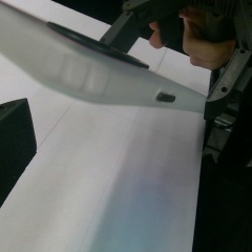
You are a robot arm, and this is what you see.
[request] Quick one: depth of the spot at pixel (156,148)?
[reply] around 31.7 centimetres
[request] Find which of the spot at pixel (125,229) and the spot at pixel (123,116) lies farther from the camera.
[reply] the spot at pixel (123,116)
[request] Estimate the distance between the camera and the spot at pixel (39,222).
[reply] around 22.1 centimetres
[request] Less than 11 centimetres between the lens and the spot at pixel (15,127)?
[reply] yes
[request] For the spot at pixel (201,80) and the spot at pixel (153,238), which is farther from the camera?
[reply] the spot at pixel (201,80)
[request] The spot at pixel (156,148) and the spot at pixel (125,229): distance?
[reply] around 11.9 centimetres
